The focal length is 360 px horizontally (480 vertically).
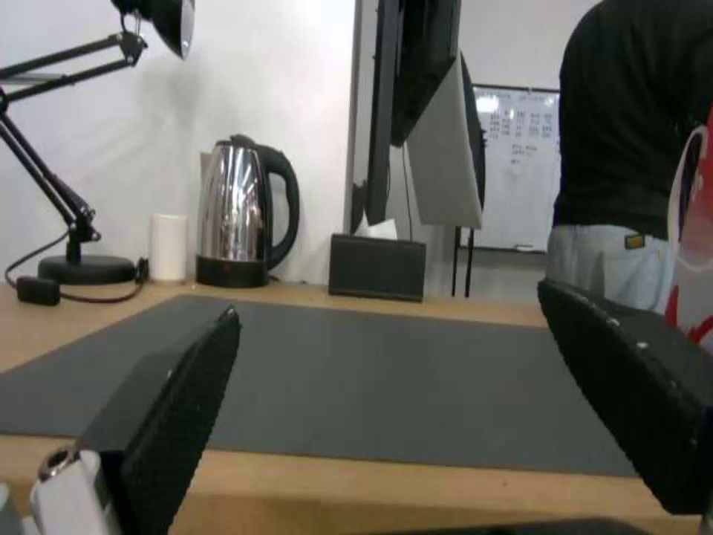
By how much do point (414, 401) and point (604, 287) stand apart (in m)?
1.02

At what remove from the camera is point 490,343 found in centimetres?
50.2

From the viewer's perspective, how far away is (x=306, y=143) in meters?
0.83

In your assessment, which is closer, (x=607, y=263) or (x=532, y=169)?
(x=607, y=263)

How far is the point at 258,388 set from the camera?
11.68 inches

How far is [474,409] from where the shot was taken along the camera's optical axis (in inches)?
11.77

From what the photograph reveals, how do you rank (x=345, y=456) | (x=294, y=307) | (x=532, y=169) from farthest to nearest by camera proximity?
(x=532, y=169) → (x=294, y=307) → (x=345, y=456)

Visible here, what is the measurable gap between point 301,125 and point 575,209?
35.04 inches

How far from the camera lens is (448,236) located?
280.2 cm

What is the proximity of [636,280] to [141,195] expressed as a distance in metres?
1.33

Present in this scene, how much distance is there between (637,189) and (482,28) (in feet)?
6.82

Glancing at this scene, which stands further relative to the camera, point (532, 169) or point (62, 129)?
point (532, 169)

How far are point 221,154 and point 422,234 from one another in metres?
2.32

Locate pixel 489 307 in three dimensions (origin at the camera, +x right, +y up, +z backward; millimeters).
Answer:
(292, -55, -789)

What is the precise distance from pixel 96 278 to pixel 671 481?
744mm

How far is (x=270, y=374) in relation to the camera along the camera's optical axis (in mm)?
325

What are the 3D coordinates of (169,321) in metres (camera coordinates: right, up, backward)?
(-0.239, -0.045, -0.456)

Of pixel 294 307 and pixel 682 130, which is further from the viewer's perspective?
pixel 682 130

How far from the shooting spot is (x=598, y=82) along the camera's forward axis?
1.03 meters

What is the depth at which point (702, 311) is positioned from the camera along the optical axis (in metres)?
0.45

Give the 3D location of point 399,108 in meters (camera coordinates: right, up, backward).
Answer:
(0.128, 0.374, -1.083)

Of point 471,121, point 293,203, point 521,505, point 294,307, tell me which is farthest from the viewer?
point 471,121

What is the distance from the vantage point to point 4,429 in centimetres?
20.8
